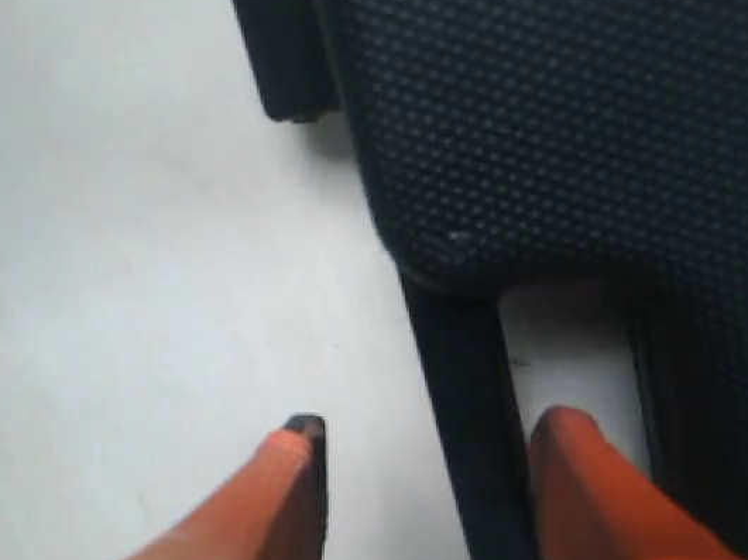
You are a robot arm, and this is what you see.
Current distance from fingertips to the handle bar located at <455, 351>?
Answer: 0.8 inches.
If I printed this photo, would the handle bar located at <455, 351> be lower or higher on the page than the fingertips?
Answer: Higher.
